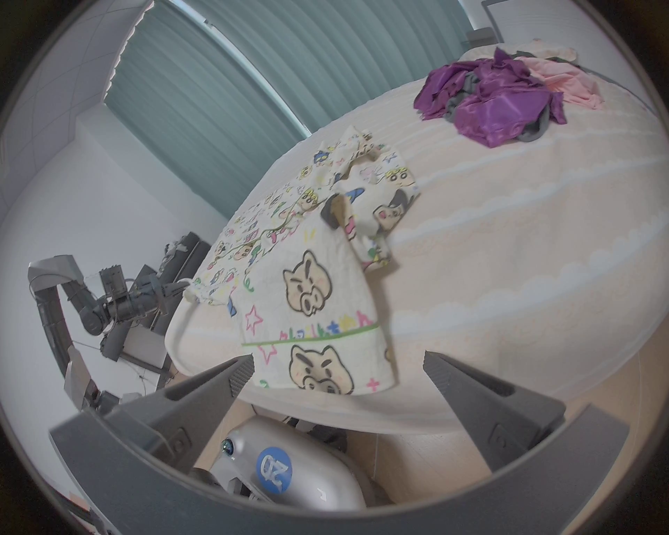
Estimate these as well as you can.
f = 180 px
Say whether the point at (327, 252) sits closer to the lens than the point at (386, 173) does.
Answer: Yes
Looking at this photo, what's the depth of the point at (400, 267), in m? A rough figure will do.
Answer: 0.13 m
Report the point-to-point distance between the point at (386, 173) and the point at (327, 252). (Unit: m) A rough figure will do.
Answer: 0.16 m
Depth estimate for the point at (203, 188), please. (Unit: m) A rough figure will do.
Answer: 1.84 m
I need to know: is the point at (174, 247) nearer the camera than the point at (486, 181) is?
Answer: No
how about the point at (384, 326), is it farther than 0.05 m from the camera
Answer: Yes
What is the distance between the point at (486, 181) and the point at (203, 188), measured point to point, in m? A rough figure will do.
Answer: 2.63 m
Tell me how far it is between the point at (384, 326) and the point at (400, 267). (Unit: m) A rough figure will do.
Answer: 0.05 m
